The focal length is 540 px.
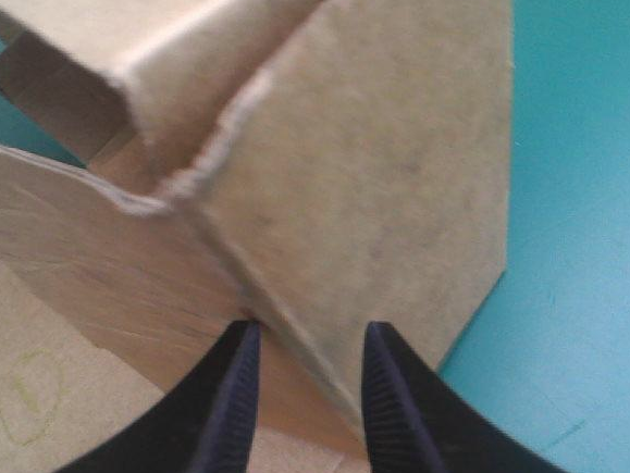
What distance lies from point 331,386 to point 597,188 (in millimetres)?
175

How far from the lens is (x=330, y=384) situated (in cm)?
14.9

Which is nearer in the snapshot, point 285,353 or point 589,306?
point 285,353

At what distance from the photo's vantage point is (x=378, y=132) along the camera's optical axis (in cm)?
11.3

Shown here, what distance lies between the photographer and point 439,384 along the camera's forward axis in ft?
0.306

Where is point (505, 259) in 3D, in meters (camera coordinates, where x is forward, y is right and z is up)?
(0.248, 0.087, -0.010)

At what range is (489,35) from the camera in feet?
0.447

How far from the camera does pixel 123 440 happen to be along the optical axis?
0.074 m

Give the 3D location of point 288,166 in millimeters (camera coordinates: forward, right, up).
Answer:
(95, -5, 12)

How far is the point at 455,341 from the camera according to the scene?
0.241m

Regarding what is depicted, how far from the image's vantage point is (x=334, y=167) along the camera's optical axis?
106mm

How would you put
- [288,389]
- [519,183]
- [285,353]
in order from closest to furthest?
[285,353] → [288,389] → [519,183]

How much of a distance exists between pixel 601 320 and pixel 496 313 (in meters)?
0.041

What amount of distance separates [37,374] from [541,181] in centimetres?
29.1

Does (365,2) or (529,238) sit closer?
(365,2)

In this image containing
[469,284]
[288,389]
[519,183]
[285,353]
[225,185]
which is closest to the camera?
[225,185]

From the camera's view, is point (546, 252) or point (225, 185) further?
point (546, 252)

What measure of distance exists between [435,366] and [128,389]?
0.527 feet

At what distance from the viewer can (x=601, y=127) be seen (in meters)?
0.265

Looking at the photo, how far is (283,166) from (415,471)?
0.052 m

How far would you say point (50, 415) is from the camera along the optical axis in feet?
0.968

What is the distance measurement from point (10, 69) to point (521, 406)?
1.061ft

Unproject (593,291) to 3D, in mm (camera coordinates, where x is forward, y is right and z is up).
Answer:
(234, 119, -24)
